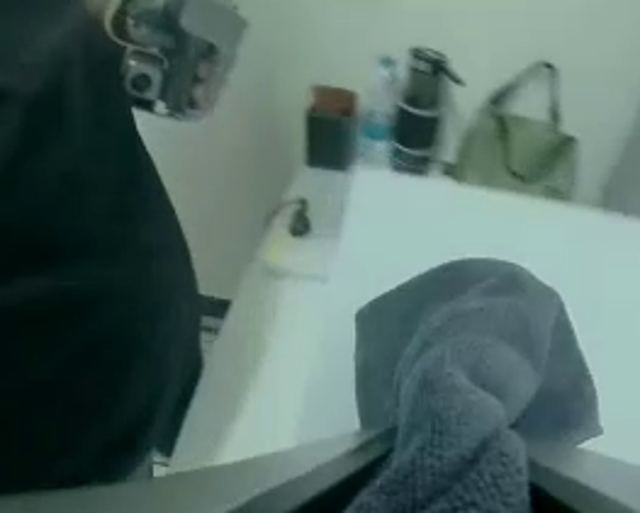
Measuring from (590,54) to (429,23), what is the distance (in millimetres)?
318

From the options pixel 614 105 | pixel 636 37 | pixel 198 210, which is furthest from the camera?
pixel 198 210

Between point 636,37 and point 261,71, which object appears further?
point 261,71

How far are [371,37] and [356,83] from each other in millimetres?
96

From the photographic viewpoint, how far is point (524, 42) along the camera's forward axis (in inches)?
21.68

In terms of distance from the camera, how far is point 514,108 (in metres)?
0.627

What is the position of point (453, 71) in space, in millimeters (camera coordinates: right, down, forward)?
(237, -359, 627)

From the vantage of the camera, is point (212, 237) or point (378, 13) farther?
point (212, 237)

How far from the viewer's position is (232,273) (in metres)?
1.162

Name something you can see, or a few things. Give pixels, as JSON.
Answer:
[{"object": "cloth", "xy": [461, 458]}]

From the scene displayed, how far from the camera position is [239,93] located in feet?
2.593

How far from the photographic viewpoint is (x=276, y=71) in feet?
2.428

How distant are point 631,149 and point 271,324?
2.287ft

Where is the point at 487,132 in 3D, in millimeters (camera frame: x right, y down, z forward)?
(285, -224, 581)

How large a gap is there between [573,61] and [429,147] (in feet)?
1.095

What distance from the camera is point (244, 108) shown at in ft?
2.656

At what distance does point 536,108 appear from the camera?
0.614 m

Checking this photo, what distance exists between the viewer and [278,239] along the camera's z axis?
23.99 inches
